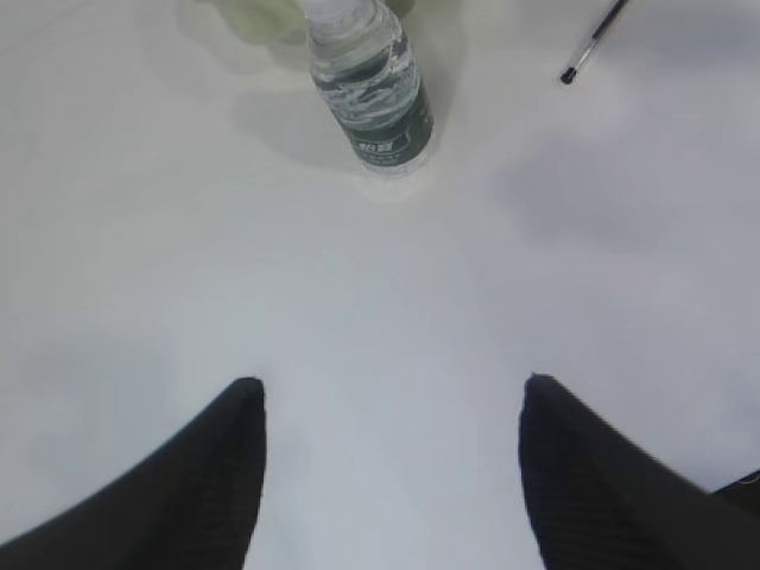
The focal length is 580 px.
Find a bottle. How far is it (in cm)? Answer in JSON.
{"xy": [365, 74], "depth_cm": 30.5}
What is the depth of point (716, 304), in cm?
35.8
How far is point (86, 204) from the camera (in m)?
0.479
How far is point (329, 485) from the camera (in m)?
0.382
